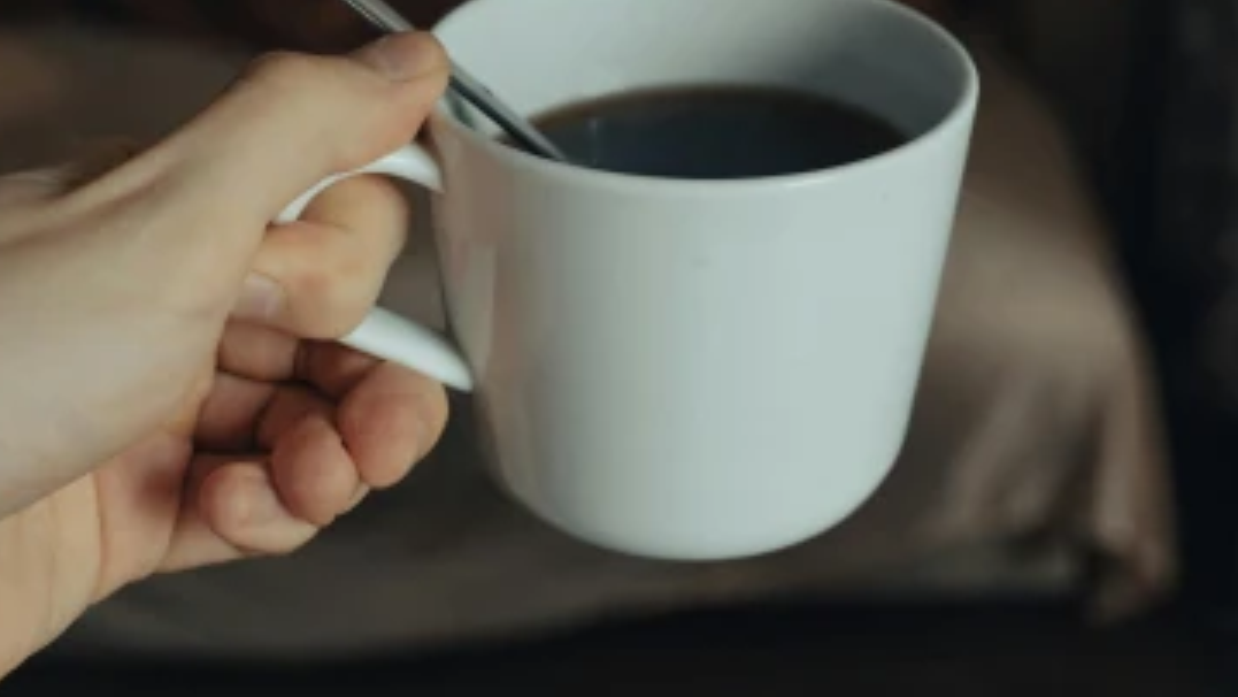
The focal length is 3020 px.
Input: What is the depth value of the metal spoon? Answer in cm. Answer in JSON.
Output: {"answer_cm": 48.5}
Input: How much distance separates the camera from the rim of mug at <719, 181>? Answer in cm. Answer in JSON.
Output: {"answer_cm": 46.0}
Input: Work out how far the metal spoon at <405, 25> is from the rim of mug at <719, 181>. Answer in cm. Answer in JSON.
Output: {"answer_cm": 6.1}
